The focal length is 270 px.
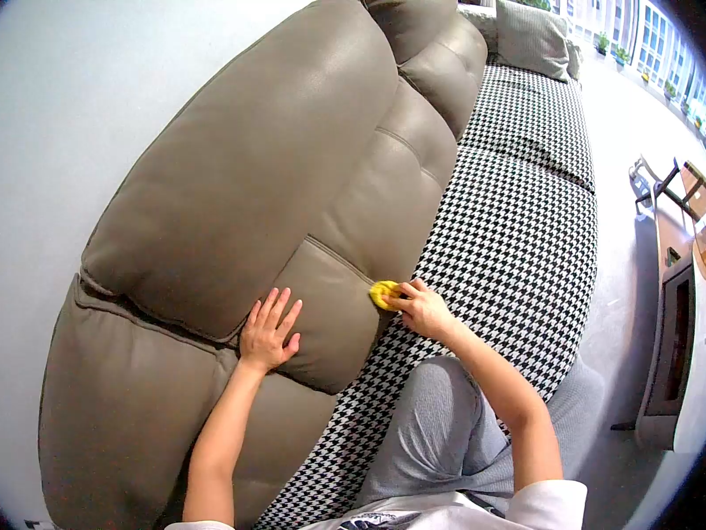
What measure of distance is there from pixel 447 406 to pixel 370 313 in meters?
0.248

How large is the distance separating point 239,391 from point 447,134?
2.606 ft

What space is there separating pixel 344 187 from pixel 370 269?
6.71 inches

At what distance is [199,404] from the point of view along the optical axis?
1.147 feet

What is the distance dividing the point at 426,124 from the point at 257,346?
25.33 inches

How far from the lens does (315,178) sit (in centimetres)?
45.3

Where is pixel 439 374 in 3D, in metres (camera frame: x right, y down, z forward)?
(0.157, 0.194, 0.439)

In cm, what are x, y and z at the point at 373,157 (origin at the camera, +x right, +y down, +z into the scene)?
(4.3, -21.5, 51.6)

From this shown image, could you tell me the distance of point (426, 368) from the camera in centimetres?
45.9

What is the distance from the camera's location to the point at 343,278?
0.527 m

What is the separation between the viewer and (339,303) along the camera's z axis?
53.8cm

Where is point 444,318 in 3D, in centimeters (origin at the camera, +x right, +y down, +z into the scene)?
(17.2, 9.9, 48.0)

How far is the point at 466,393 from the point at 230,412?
410 millimetres

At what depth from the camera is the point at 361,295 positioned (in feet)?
1.792

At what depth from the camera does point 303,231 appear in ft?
1.535

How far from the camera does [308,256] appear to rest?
49.0 centimetres

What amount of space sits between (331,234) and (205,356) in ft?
1.055

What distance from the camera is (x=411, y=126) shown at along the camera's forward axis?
0.581m
